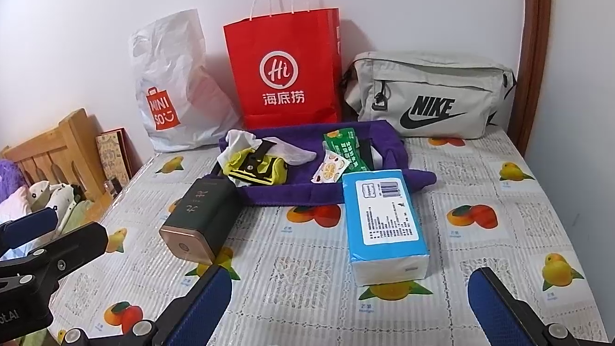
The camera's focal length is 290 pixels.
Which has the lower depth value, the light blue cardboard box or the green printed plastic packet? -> light blue cardboard box
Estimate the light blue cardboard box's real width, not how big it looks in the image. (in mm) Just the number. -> 87
